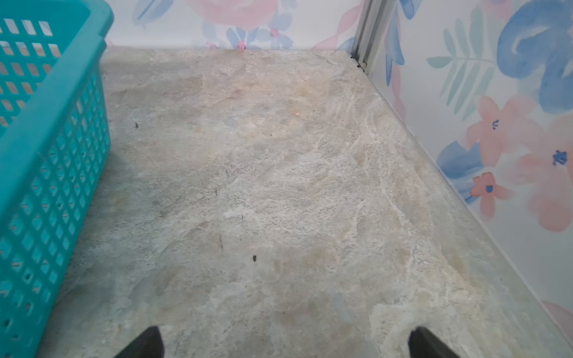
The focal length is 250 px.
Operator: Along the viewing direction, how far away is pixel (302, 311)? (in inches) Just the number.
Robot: 7.0
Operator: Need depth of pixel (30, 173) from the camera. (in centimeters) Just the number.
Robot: 12.0
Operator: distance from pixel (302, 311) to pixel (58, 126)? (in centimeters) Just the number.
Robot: 18.0
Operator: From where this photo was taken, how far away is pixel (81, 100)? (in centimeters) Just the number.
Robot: 17.4
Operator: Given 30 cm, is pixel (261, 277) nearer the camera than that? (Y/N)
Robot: Y
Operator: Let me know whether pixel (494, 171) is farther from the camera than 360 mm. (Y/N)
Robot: N
